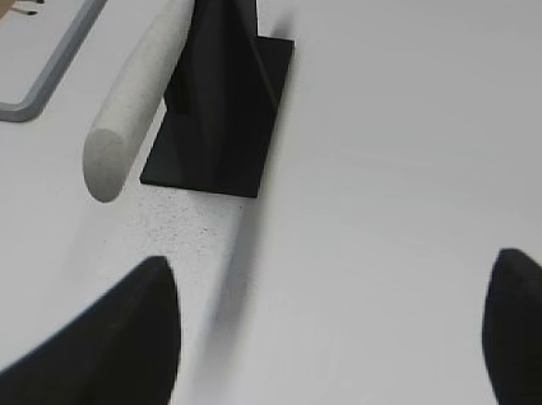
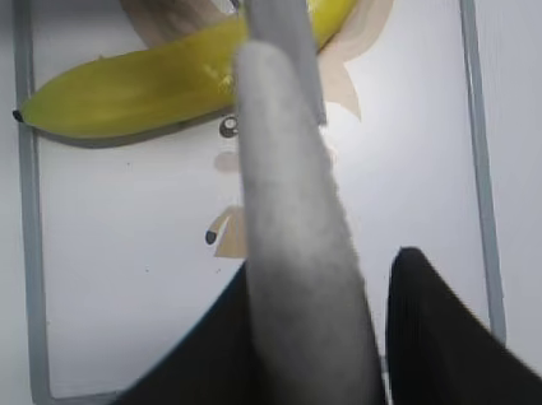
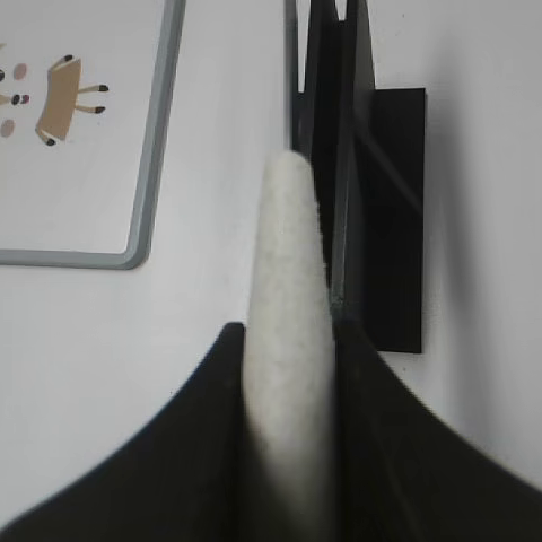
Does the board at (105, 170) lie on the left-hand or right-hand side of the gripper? The answer is left.
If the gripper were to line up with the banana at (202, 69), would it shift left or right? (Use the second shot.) The banana at (202, 69)? left.
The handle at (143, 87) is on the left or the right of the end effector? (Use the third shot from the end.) My answer: left.
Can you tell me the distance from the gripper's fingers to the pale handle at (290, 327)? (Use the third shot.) roughly 0.026 m
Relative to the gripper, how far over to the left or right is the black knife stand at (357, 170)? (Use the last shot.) Maybe 0.029 m to the right.
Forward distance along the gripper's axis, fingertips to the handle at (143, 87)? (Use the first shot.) About 0.171 m along the axis.
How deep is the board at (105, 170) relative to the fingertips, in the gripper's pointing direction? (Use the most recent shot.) That'd be 0.250 m.
